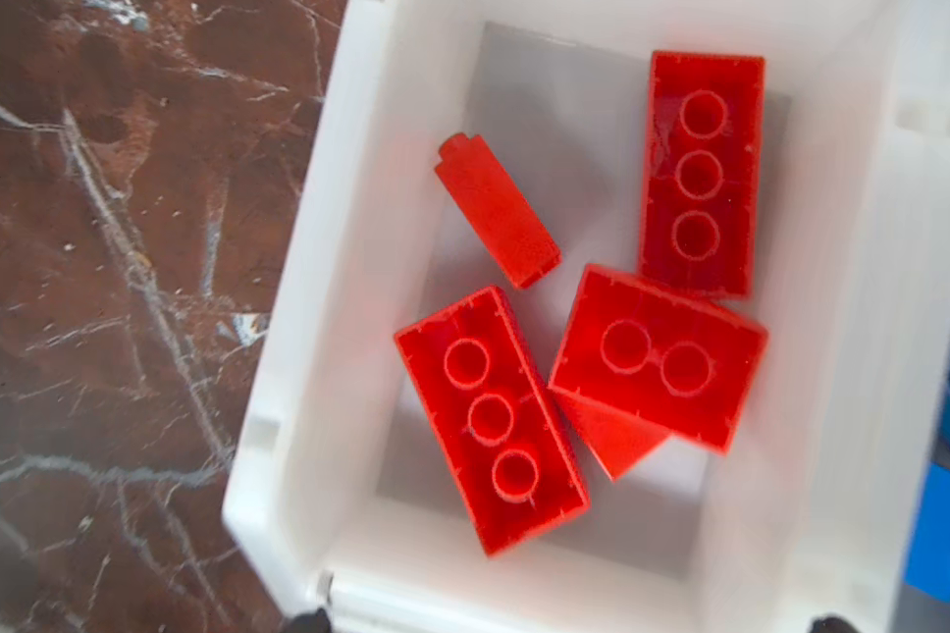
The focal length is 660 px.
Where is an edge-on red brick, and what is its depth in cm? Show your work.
Position in the image: (476, 179)
Edges: (447, 139), (542, 276)
Apparent span = √((542 − 447)² + (276 − 139)²) = 167 px
Real span ≈ 4.4 cm
Distance = focal length × real span ÷ apparent span = 660 × 4.4 ÷ 167 = 17.4 cm
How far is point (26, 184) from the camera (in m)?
0.220
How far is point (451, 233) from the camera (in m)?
0.212
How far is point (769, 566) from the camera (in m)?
0.136
